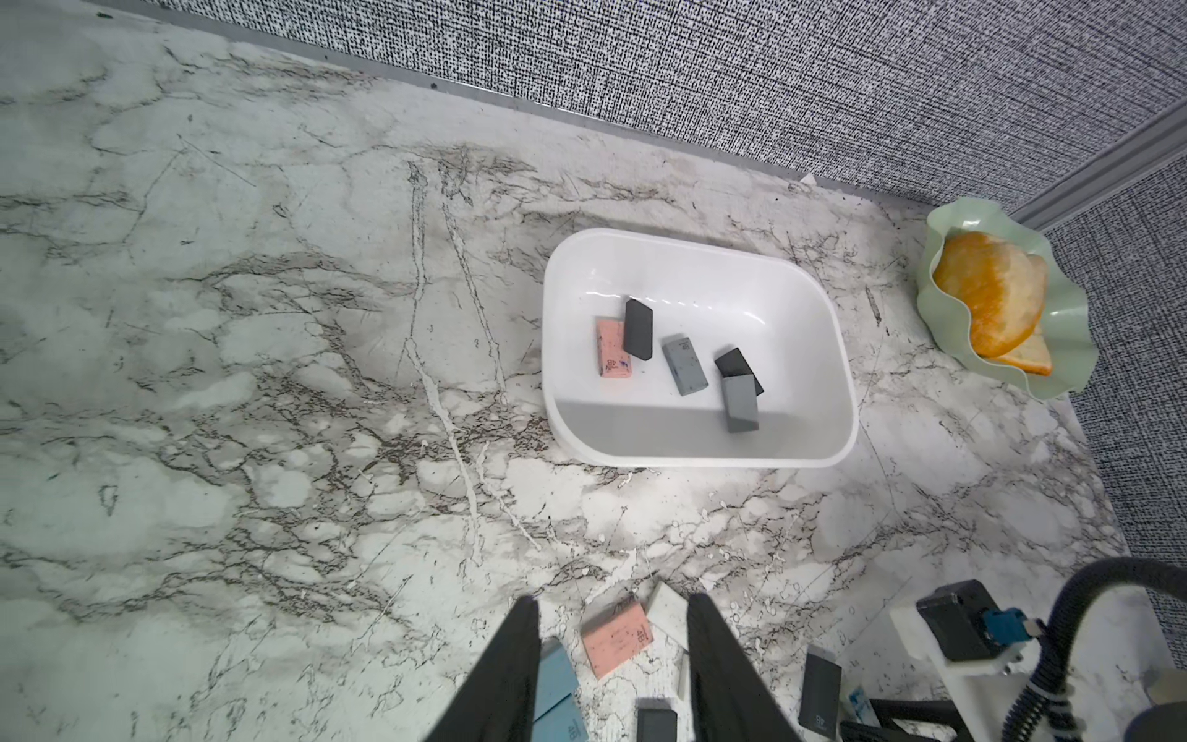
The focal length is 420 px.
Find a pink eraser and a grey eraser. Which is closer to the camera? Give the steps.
Pink eraser: pixel (612, 642), depth ≈ 26.5 cm
Grey eraser: pixel (677, 349), depth ≈ 34.7 cm
Compare the depths: 26.5 < 34.7
Closer to the camera: pink eraser
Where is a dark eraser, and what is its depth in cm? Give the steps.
Pixel: (637, 341)
Edge pixels: (637, 357), (640, 301)
Span in the image = sqrt((640 - 637)^2 + (357 - 301)^2) = 56 px
Real span ≈ 4.5 cm
Depth = focal length * real span / span in the image = 420 * 4.5 / 56 = 33.8 cm
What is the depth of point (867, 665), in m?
0.320
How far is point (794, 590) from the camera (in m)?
0.321
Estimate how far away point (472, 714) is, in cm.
6.2
